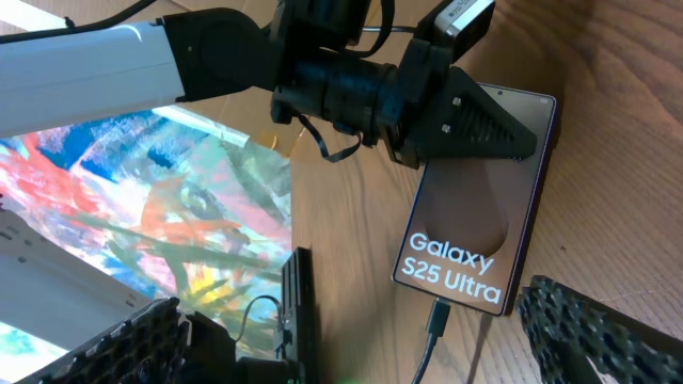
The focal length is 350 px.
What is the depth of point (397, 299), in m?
0.33
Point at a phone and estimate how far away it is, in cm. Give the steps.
Position in the image: (471, 222)
Edges: (421, 179), (536, 209)
Span in pixels = √((536 - 421)² + (209 - 179)²) = 119 px
True span ≈ 7.8 cm
Distance = focal length · true span / span in pixels = 350 · 7.8 / 119 = 22.9 cm
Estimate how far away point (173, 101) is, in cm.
23.4
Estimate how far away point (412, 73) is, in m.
0.23
